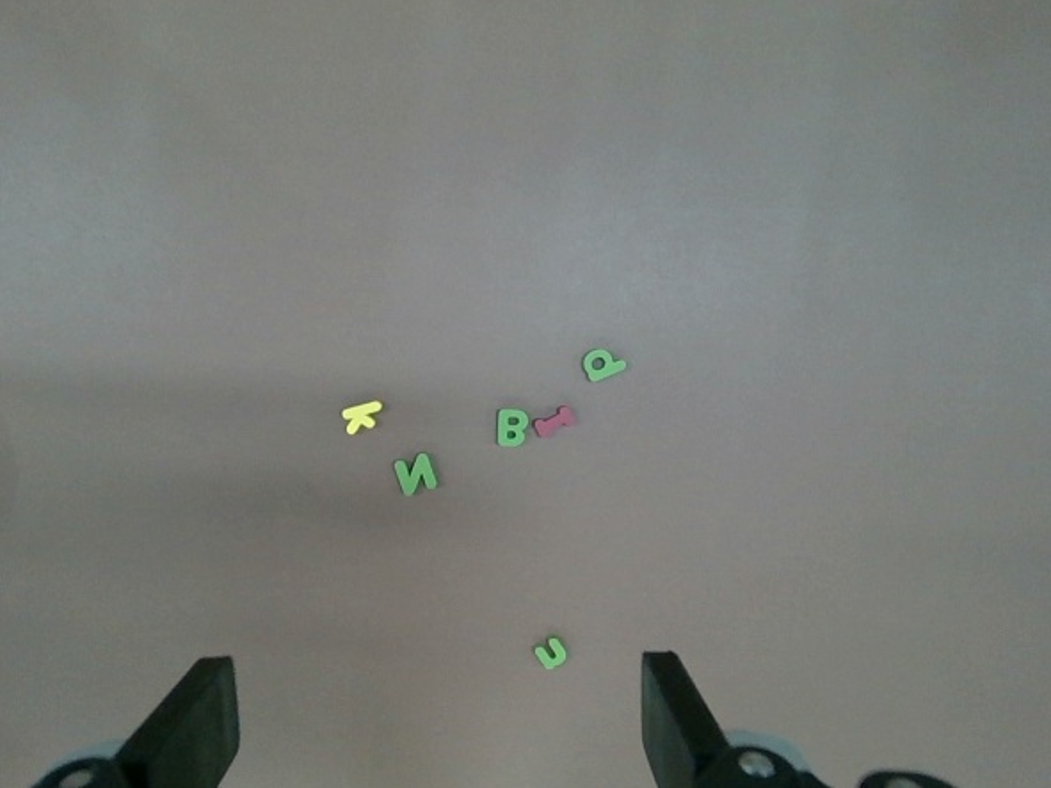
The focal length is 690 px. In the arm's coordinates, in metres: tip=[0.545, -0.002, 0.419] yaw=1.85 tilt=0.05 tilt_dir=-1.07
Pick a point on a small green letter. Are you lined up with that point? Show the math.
Small green letter: at (511, 418)
Spot straight below the gripper: (490, 421)
Offset right in the image ~ 0.018 m
Offset up in the image ~ 0.002 m
Image right, in the arm's axes = (cos(yaw), sin(yaw)) = (cos(1.85), sin(1.85)) = (-0.276, 0.961)
Image up, in the arm's axes = (-sin(yaw), cos(yaw)) = (-0.961, -0.276)
Move = offset right * image right + offset up * image up = 0.018 * (-0.276, 0.961) + 0.002 * (-0.961, -0.276) = (-0.007, 0.017) m
Target = tip + move = (0.545, -0.002) + (-0.007, 0.017) = (0.538, 0.015) m
Length of the move = sqrt((-0.007)**2 + 0.017**2) = 0.018 m
Lined up (within 0.02 m)? 0.018 < 0.02, so yes
